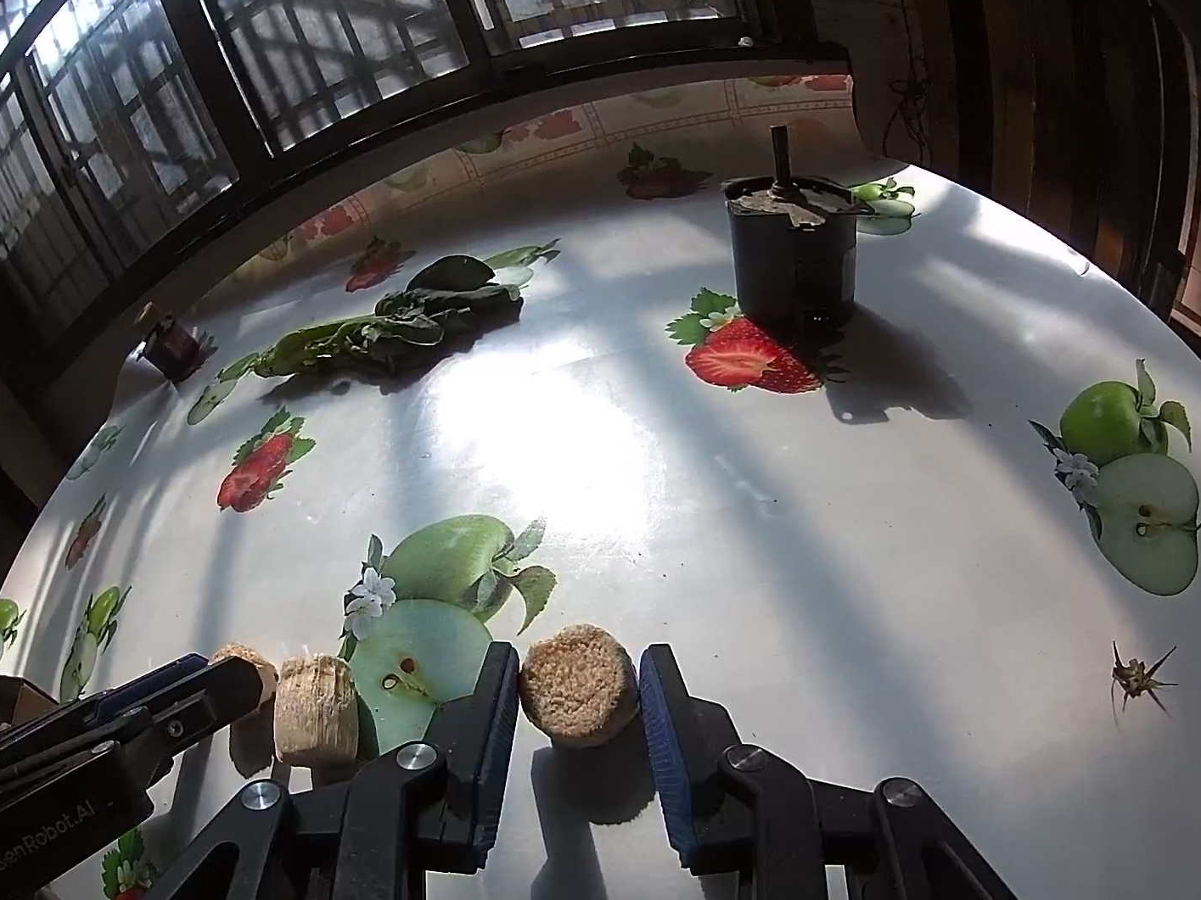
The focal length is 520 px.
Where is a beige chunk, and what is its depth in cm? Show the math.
Position in the image: (579, 684)
Opposite edges: (526, 715), (631, 660)
Span in the image = √((631 − 526)² + (715 − 660)²) = 119 px
Real span ≈ 2.7 cm
Depth = focal length × real span / span in the image = 520 × 2.7 / 119 = 11.8 cm
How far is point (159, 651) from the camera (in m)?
0.186
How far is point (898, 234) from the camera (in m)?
0.234
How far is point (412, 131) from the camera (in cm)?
81.1
